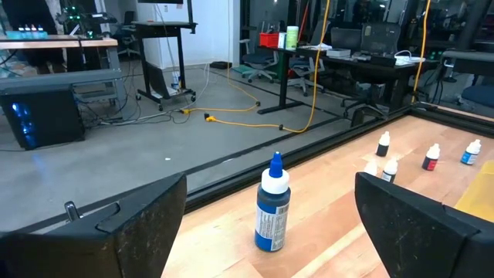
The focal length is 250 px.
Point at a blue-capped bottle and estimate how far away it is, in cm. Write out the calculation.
Position in the image: (273, 190)
Edge pixels: (257, 200), (288, 203)
Apparent size = sqrt((288 - 257)**2 + (203 - 200)**2) = 31 px
Actual size ~ 3.2 cm
Distance from the camera = focal length * actual size / apparent size = 250 * 3.2 / 31 = 25.8 cm
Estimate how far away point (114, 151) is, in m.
2.06
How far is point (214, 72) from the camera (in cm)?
458.6
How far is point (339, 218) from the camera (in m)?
0.33
